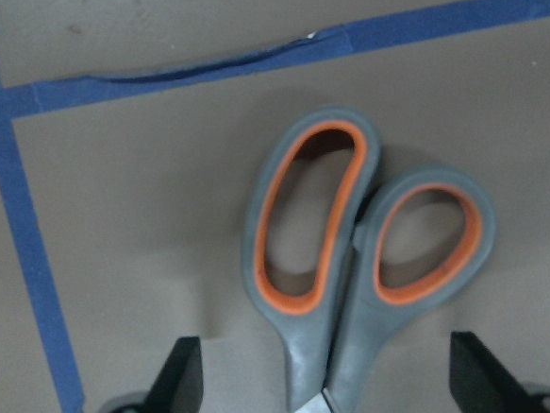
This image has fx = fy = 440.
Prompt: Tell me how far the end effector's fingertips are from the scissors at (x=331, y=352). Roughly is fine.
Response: The fingertips are 0.01 metres from the scissors at (x=331, y=352).

